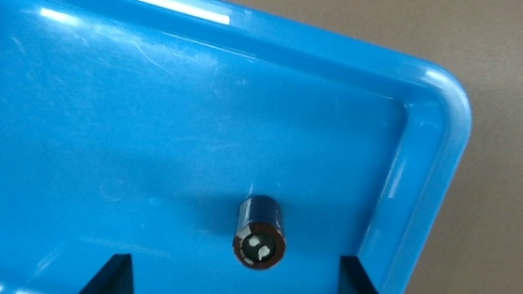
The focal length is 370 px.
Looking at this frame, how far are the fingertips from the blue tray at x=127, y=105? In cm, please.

It's 12.9 centimeters.

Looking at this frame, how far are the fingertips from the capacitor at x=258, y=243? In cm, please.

It's 4.1 centimeters.

